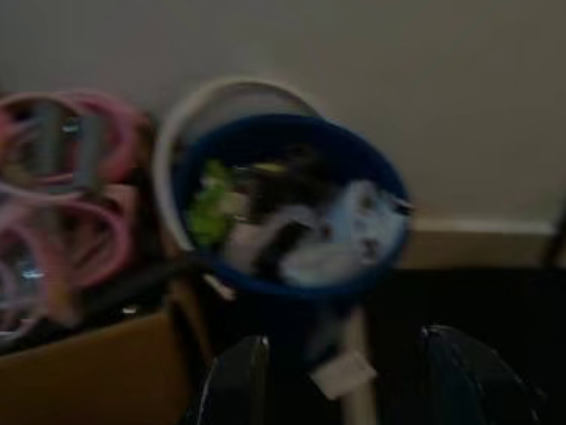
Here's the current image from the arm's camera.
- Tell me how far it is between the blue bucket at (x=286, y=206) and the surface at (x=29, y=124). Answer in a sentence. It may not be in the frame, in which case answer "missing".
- The direct distance between the blue bucket at (x=286, y=206) and the surface at (x=29, y=124) works out to 12.3in.
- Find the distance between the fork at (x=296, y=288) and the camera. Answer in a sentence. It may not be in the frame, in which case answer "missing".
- missing
